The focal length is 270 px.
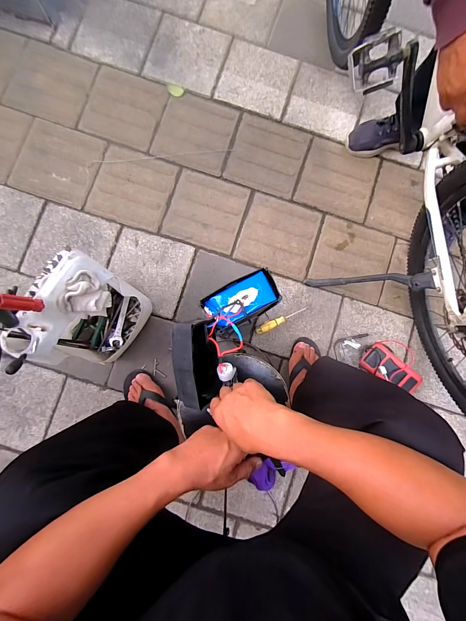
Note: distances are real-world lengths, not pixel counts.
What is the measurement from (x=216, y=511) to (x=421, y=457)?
696 millimetres

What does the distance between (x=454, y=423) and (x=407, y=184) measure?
2.631 ft

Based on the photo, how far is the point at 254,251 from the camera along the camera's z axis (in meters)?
0.876

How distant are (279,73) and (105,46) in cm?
58.7

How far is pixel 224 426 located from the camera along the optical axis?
38.8 cm

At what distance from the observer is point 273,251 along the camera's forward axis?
2.880 ft

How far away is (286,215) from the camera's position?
0.888m

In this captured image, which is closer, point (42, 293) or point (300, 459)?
point (300, 459)

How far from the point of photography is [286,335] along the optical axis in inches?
33.37

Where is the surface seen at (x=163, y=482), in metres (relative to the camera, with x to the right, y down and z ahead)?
(-0.094, 0.237, 0.364)

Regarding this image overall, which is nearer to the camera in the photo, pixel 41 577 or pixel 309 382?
pixel 41 577

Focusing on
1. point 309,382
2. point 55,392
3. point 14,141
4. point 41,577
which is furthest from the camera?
point 14,141

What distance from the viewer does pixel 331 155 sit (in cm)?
90.2

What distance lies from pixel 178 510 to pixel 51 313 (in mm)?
656

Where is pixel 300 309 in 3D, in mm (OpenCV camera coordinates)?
(221, -3, 857)

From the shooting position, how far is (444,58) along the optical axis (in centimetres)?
33.9

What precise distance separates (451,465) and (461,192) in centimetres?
53.3

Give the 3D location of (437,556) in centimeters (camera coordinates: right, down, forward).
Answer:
(20.4, 24.5, 25.4)

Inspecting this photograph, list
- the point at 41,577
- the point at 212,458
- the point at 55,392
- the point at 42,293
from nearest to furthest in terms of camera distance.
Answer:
the point at 41,577 → the point at 212,458 → the point at 42,293 → the point at 55,392

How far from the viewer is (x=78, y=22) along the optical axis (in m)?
0.927

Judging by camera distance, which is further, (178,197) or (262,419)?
(178,197)

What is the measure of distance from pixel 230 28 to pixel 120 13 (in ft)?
1.219

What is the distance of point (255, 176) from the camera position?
899mm
